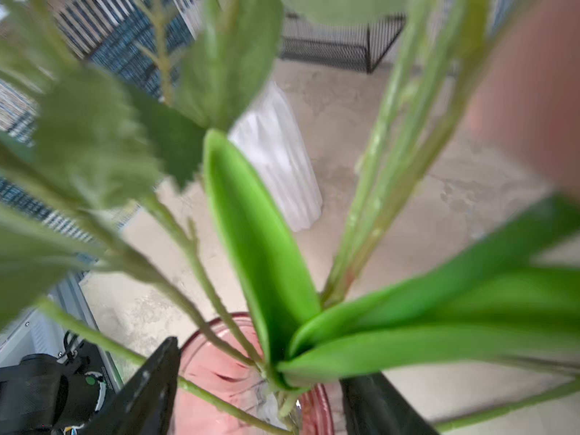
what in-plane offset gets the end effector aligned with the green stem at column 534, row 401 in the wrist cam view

25.6 cm to the right; 15.7 cm down

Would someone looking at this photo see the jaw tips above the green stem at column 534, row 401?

yes

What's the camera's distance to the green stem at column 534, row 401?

22.5 cm

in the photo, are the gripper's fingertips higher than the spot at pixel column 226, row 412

yes

